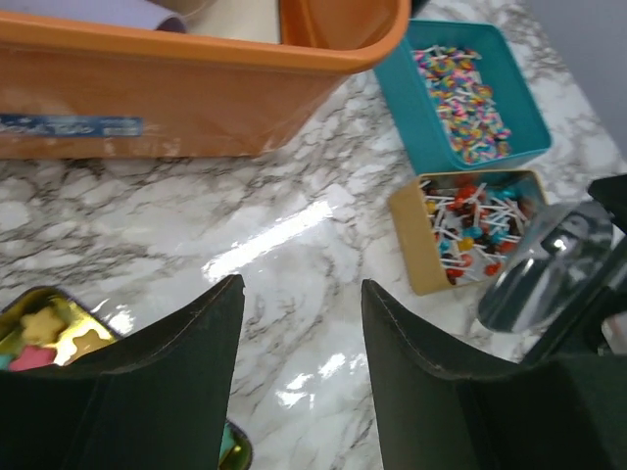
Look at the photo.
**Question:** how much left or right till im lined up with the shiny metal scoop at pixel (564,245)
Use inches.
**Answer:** right: 6.9 in

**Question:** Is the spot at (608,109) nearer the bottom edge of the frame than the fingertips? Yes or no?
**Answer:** no

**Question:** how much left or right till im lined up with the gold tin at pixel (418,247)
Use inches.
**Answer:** right: 4.2 in

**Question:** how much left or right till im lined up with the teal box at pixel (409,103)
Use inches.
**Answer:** right: 4.3 in

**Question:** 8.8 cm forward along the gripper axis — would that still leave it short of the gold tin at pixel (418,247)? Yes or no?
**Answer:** yes

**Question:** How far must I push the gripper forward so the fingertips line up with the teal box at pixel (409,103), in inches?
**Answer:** 12.0 in

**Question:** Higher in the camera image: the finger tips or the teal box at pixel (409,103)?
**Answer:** the teal box at pixel (409,103)

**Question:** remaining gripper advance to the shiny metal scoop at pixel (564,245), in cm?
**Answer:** 8.2 cm

